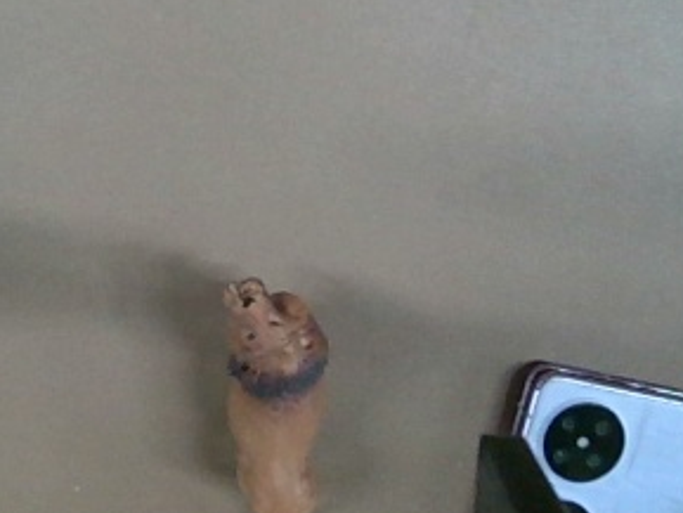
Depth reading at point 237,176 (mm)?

approximately 336 mm

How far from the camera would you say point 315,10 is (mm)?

approximately 325 mm

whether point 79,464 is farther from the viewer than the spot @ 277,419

yes

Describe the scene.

A brownish, carved-looking object with a dark band sits on a plain grey-brown surface, partly cut off by the bottom edge. A pale blue phone lies at the lower right, with a dark piece in front of its corner. Soft shadows fall across the surface.

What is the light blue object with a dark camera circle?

It looks like a smartphone lying with its back facing up.

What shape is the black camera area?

The black camera area is round.

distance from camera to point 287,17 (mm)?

approximately 324 mm

